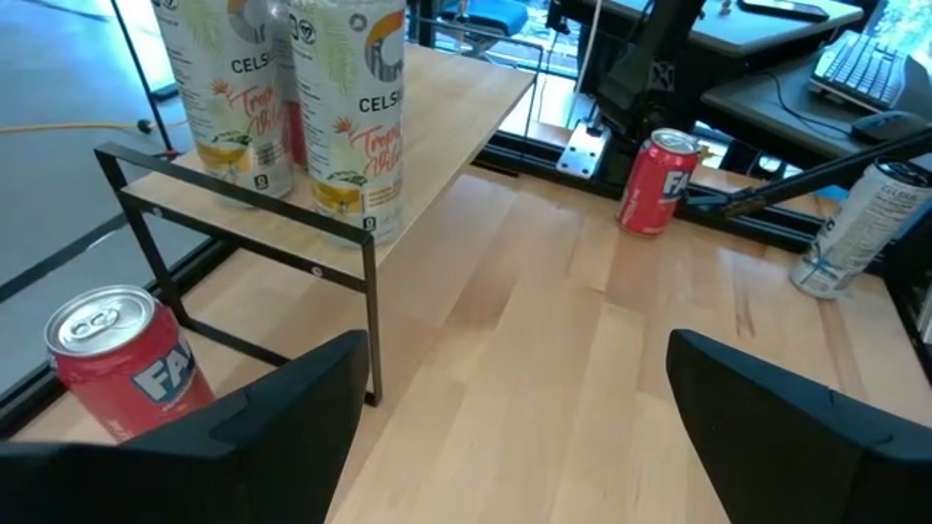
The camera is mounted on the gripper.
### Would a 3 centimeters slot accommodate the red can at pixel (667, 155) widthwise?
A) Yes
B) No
B)

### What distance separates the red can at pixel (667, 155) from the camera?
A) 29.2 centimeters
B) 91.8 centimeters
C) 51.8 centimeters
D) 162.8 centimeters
C)

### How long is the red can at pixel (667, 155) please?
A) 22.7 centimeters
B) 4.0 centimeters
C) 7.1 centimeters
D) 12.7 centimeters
D)

